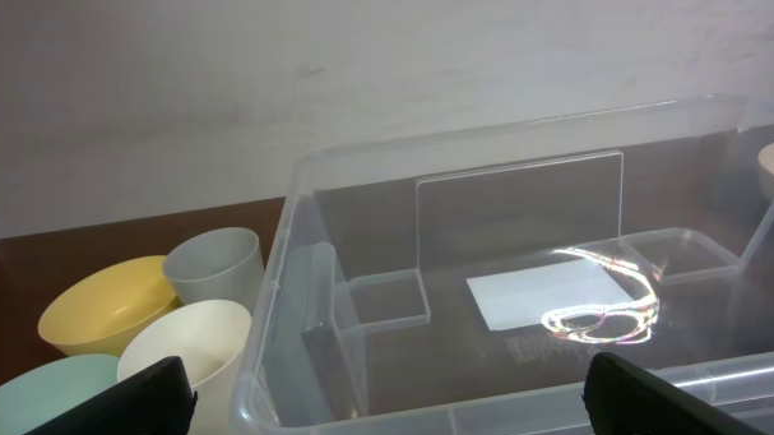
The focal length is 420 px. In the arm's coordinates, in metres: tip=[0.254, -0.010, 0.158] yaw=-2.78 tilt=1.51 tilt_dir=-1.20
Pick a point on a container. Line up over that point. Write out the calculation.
Container: pixel (500, 250)
Going straight down, the gripper lands: below the image
Offset right in the image ~ 0.088 m
Offset up in the image ~ 0.276 m
Image right, in the arm's axes = (cos(yaw), sin(yaw)) = (cos(-2.78), sin(-2.78)) = (-0.935, -0.354)
Image up, in the arm's axes = (-sin(yaw), cos(yaw)) = (0.354, -0.935)
Move = offset right * image right + offset up * image up = 0.088 * (-0.935, -0.354) + 0.276 * (0.354, -0.935) = (0.015, -0.289) m
Goal = tip + move = (0.254, -0.010) + (0.015, -0.289) = (0.269, -0.299) m
Distance to move = sqrt(0.015**2 + (-0.289)**2) = 0.289 m
Lined up to begin with (within 0.02 m)? 0.289 >= 0.02, so no
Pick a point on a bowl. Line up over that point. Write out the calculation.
Bowl: pixel (101, 313)
Going straight down, the gripper lands: below the image
Offset right in the image ~ -0.295 m
Offset up in the image ~ 0.234 m
Image right, in the arm's axes = (cos(yaw), sin(yaw)) = (cos(-2.78), sin(-2.78)) = (-0.935, -0.354)
Image up, in the arm's axes = (-sin(yaw), cos(yaw)) = (0.354, -0.935)
Move = offset right * image right + offset up * image up = -0.295 * (-0.935, -0.354) + 0.234 * (0.354, -0.935) = (0.359, -0.114) m
Goal = tip + move = (0.254, -0.010) + (0.359, -0.114) = (0.613, -0.124) m
Distance to move = sqrt(0.359**2 + (-0.114)**2) = 0.377 m
Lined up to begin with (within 0.02 m)? 0.377 >= 0.02, so no
